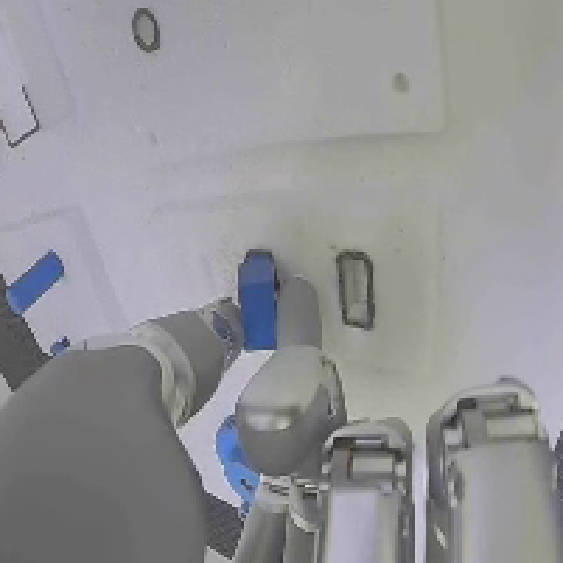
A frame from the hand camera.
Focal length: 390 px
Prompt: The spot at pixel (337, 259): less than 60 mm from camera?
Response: no

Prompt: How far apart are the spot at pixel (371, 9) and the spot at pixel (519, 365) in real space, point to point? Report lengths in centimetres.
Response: 9.4 cm

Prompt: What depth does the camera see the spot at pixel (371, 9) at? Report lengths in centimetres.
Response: 9.0 cm

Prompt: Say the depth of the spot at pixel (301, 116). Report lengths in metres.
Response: 0.113 m

